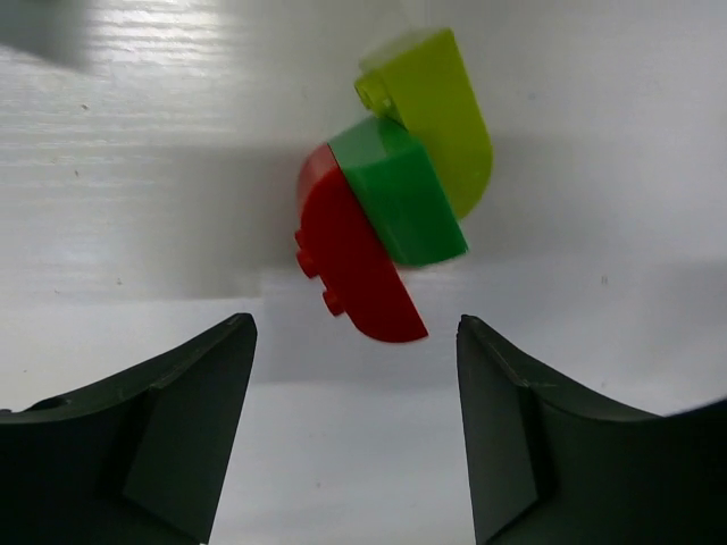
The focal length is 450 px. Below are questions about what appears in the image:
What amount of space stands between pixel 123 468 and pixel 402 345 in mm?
125

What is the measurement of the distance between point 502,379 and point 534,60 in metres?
0.106

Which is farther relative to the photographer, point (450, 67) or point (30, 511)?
point (450, 67)

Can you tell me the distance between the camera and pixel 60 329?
6.12 inches

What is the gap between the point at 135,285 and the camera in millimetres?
152

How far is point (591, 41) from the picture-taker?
0.141 m

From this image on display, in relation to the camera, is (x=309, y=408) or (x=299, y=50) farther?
(x=309, y=408)

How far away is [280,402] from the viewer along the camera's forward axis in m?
0.188

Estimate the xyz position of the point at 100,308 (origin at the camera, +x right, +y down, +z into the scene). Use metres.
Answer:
(-0.092, 0.011, 0.154)

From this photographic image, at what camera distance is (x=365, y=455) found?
21.2 cm

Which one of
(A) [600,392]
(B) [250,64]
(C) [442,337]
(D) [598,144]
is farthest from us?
(A) [600,392]

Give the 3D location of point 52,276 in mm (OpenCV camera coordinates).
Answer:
(-103, 0, 146)

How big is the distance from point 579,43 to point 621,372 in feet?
0.505

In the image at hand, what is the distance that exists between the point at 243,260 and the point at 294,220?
2.3cm

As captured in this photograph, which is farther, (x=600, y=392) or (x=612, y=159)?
(x=600, y=392)

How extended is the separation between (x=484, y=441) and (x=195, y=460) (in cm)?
6.7

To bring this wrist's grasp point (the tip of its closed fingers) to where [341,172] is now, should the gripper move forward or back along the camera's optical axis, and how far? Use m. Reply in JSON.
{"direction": "back", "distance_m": 0.038}

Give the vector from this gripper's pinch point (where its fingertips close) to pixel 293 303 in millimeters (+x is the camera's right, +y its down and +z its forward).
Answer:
(-20, -7, 17)

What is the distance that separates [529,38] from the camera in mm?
137

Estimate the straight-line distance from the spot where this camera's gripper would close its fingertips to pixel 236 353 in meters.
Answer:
0.037

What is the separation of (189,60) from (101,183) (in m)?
0.046

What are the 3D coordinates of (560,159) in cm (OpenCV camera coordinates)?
(7.0, -4.2, 15.8)

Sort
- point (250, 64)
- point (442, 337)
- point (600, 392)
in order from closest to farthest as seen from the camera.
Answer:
point (250, 64) → point (442, 337) → point (600, 392)

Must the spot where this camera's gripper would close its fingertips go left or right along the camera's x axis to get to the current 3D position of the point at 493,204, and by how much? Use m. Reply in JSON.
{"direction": "right", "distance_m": 0.053}

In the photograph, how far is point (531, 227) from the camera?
0.169m

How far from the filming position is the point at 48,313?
152 millimetres

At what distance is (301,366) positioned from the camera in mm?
181
